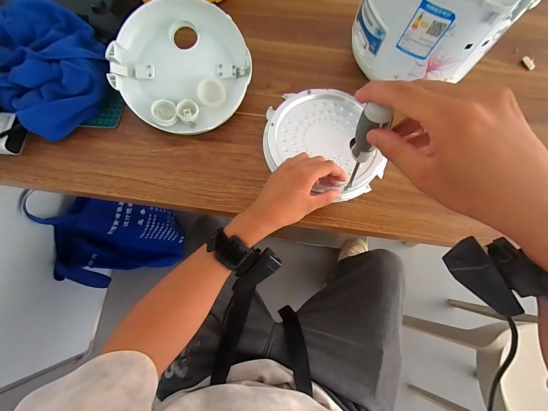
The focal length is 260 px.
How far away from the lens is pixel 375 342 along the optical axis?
1.545 feet

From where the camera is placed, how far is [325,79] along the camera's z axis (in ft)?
1.542

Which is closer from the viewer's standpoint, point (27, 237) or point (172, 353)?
point (172, 353)

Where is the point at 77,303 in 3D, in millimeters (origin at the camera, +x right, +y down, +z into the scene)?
(-742, 371, 973)

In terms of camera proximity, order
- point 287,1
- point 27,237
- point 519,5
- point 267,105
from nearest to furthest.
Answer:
1. point 519,5
2. point 267,105
3. point 287,1
4. point 27,237

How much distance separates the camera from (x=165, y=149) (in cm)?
42.1

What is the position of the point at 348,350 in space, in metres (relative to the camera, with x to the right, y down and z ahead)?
(0.137, 0.267, 0.476)

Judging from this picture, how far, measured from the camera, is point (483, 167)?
0.154 meters

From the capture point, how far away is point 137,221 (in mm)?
858

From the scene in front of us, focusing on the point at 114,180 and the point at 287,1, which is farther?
the point at 287,1

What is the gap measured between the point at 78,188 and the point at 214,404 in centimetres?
36.4

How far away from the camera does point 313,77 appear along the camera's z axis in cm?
47.4

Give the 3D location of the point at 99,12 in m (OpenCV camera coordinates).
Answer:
(-0.291, -0.321, 0.430)

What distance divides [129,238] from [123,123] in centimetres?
55.2

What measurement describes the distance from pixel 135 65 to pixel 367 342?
0.624 m

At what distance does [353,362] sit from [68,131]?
62.6 cm

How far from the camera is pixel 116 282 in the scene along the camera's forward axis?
3.521 feet

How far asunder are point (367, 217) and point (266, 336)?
290 mm

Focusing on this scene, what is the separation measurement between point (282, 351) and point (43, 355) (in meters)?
0.949

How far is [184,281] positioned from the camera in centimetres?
31.0

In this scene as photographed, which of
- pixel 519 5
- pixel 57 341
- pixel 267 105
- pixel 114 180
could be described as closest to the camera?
pixel 519 5

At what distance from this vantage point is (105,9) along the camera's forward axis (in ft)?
1.402

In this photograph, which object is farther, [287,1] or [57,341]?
[57,341]
